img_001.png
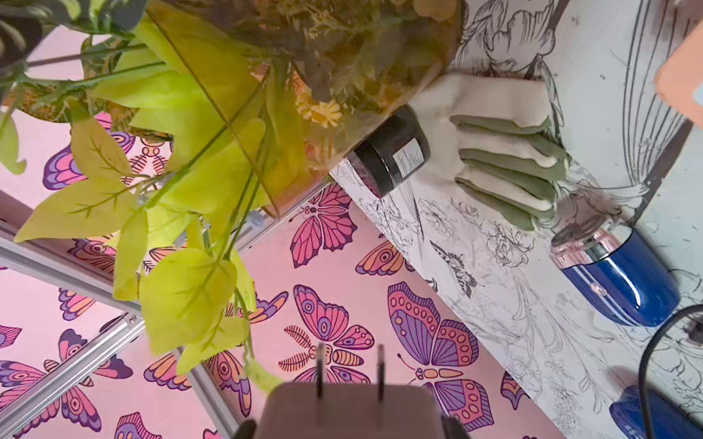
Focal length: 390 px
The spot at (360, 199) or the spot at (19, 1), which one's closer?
spot at (19, 1)

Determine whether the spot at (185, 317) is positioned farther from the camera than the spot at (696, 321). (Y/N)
N

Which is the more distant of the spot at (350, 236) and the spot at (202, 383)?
spot at (350, 236)

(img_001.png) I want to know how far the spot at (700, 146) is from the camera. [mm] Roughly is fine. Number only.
186

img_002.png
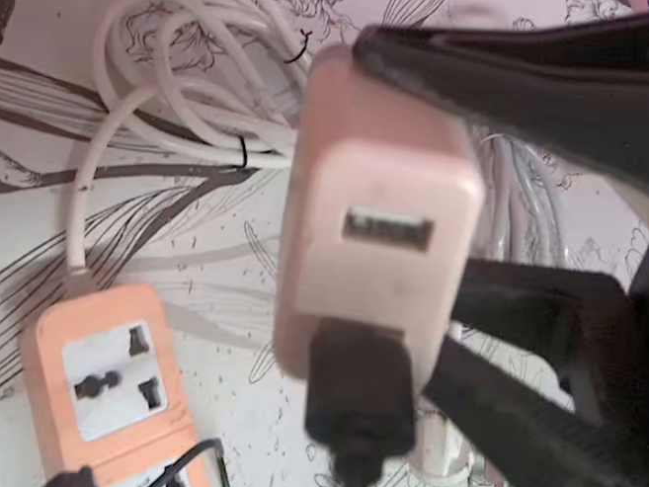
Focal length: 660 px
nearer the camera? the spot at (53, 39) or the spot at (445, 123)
spot at (445, 123)

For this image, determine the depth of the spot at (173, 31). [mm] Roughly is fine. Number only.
313

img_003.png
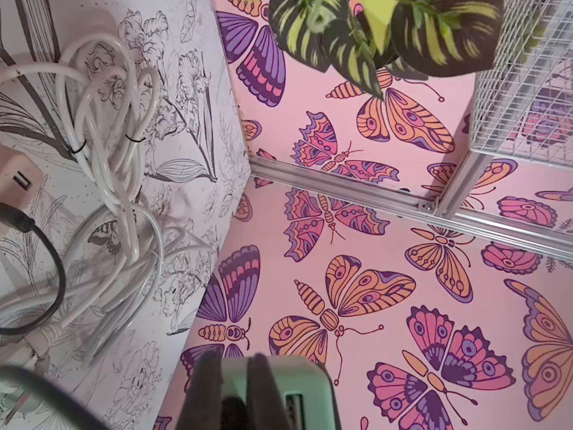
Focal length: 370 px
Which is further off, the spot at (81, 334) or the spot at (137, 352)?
spot at (137, 352)

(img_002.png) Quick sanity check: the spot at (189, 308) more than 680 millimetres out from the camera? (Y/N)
N

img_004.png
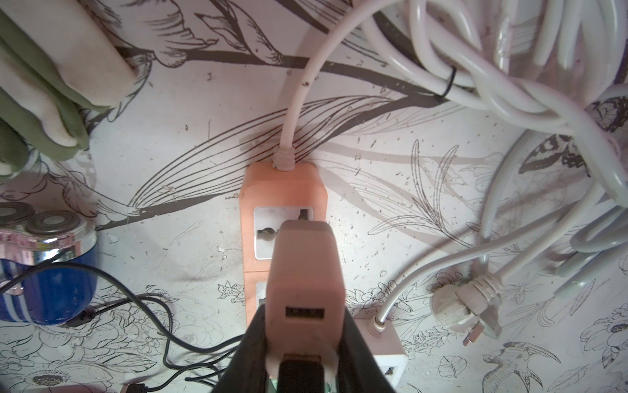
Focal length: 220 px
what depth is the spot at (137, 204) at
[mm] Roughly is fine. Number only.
144

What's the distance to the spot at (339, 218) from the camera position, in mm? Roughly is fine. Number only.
165

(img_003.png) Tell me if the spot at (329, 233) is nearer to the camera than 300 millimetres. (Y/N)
N

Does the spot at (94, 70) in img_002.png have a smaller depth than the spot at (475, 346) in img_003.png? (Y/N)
Y

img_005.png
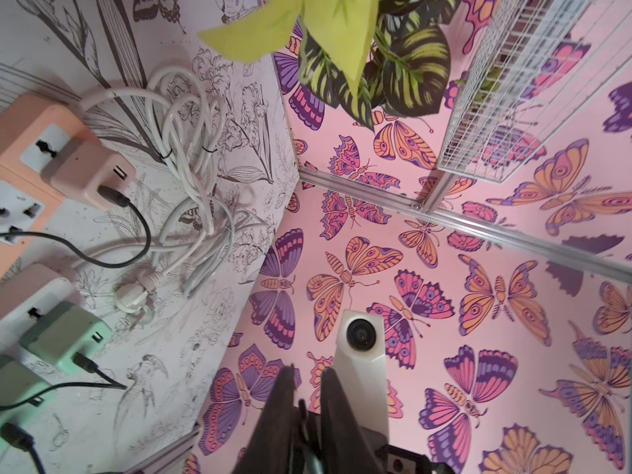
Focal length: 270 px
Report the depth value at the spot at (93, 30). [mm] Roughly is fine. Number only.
219

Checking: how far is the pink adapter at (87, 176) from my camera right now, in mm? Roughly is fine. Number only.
185

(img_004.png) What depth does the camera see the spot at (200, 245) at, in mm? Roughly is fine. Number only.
160

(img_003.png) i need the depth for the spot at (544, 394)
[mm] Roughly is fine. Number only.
685

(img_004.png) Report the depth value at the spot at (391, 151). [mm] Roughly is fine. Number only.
149

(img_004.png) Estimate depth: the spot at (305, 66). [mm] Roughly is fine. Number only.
124

